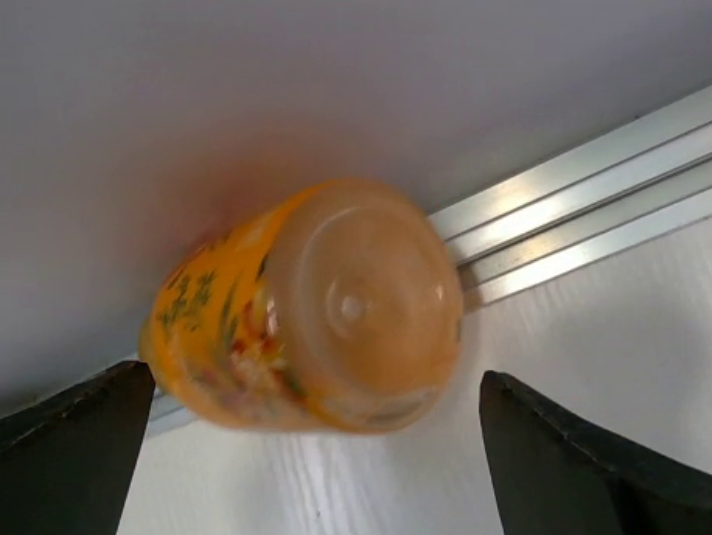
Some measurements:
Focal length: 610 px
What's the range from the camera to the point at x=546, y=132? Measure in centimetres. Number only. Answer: 19.9
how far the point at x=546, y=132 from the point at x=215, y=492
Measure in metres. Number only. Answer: 0.170
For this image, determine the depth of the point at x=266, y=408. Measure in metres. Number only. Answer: 0.150
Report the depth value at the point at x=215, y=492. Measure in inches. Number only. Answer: 8.6
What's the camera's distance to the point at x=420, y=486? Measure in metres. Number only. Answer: 0.194
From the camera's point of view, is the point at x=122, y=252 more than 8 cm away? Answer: yep
